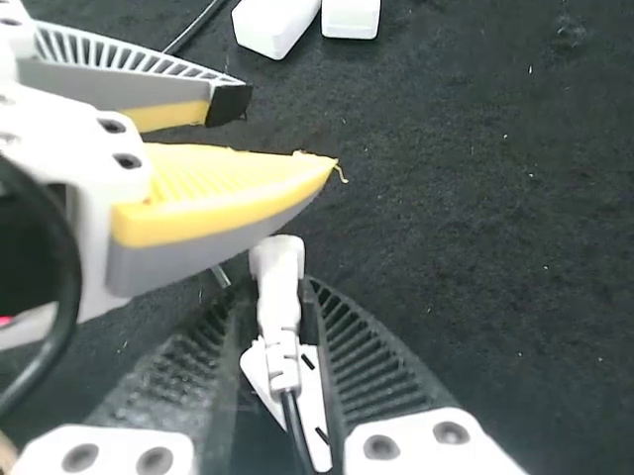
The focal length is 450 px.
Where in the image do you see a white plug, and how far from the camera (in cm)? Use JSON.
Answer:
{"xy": [277, 272], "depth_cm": 12.1}

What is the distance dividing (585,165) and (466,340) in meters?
0.102

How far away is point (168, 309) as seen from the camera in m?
0.192

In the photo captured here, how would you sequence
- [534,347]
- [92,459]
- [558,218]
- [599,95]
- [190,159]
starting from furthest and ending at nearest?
1. [599,95]
2. [558,218]
3. [534,347]
4. [190,159]
5. [92,459]

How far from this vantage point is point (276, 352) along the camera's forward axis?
0.358ft

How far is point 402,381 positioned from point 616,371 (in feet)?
0.435

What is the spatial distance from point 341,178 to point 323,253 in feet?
0.127

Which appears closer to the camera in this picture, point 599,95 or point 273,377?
point 273,377

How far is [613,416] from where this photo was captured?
167mm

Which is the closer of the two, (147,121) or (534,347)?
(147,121)

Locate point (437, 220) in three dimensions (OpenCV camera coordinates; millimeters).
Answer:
(56, -5, 202)

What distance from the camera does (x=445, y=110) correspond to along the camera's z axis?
225 millimetres

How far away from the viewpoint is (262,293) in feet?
0.386

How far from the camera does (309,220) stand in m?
0.205

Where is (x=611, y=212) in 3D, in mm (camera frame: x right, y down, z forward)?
(132, -8, 199)

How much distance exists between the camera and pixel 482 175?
0.209 meters

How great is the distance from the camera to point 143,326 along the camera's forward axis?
0.190m

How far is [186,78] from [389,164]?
11.4 cm
